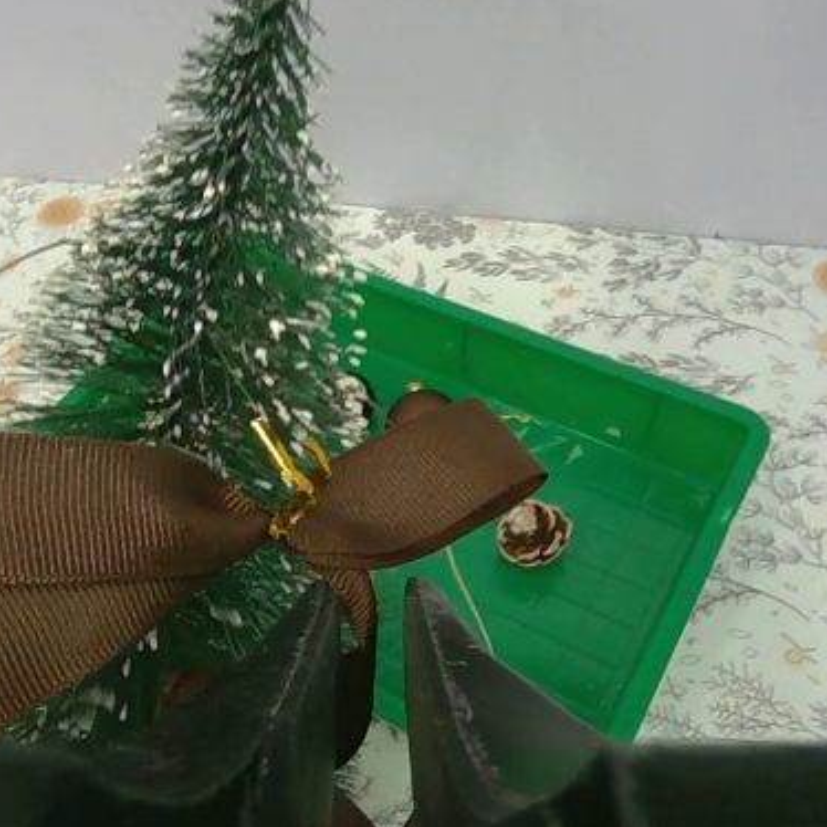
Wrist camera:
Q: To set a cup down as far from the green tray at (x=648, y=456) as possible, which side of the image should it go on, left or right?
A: left
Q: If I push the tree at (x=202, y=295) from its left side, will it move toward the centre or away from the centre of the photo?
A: toward the centre
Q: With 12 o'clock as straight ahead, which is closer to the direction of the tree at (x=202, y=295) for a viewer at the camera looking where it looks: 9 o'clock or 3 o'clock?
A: 9 o'clock
